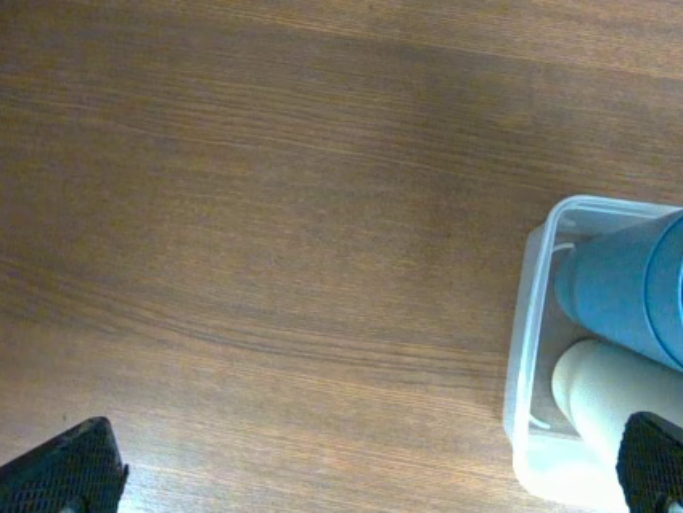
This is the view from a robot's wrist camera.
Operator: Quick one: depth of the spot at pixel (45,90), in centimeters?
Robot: 45.4 centimeters
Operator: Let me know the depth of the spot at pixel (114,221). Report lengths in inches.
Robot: 17.4 inches
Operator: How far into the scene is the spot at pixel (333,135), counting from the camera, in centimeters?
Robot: 42.7 centimeters
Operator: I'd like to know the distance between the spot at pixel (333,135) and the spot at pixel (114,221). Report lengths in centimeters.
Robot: 19.3 centimeters
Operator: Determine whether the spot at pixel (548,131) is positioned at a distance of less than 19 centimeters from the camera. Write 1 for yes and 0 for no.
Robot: 0
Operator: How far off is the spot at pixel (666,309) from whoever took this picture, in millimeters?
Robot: 211 millimeters
